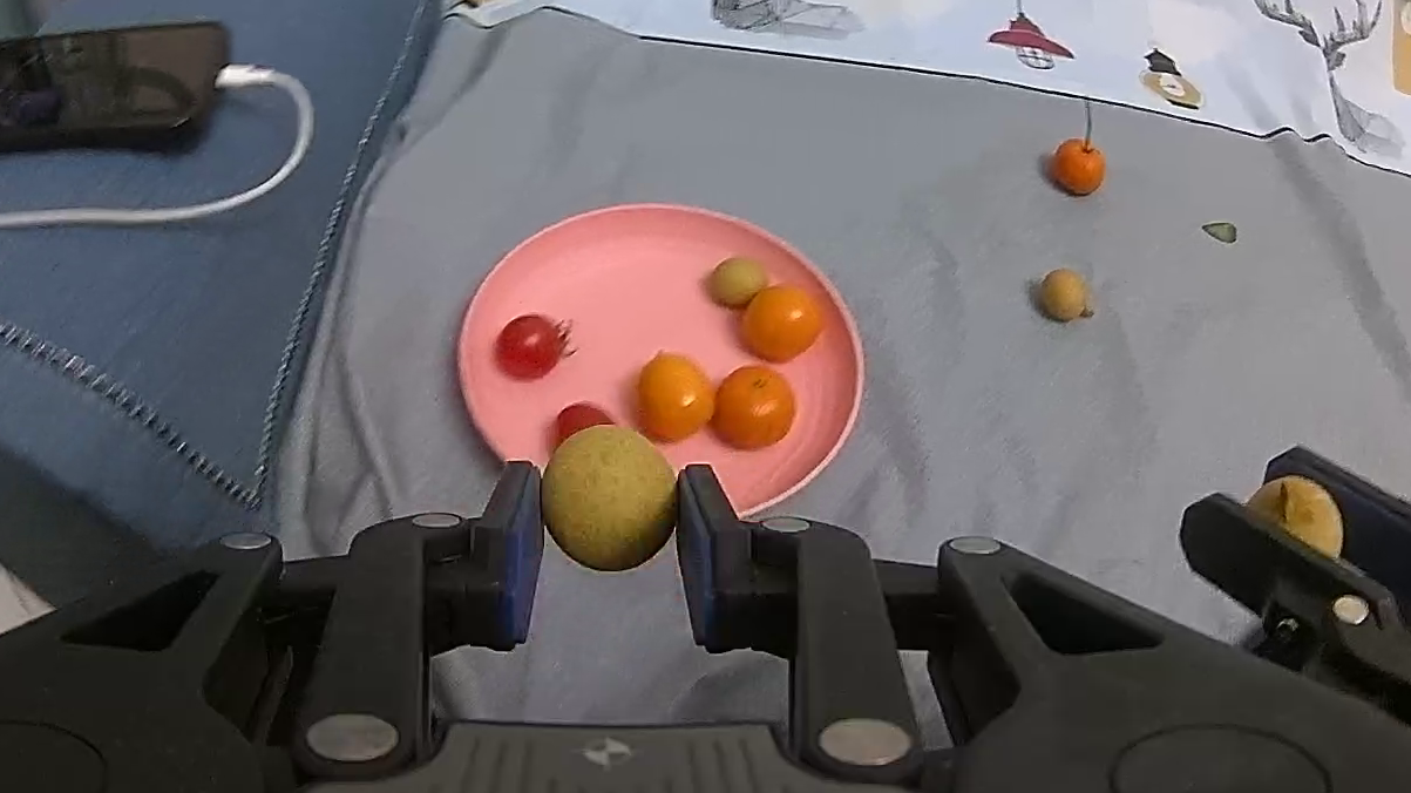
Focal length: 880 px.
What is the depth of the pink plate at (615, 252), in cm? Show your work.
Physical size ~ 20.0 cm
Opposite edges: (469, 305), (861, 390)
Size in pixels = sqrt((861 - 469)**2 + (390 - 305)**2) = 401 px
Distance = focal length * physical size / size in pixels = 880 * 20.0 / 401 = 43.9 cm
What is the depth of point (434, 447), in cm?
39.7
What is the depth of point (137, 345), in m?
0.287
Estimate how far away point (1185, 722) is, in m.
0.054
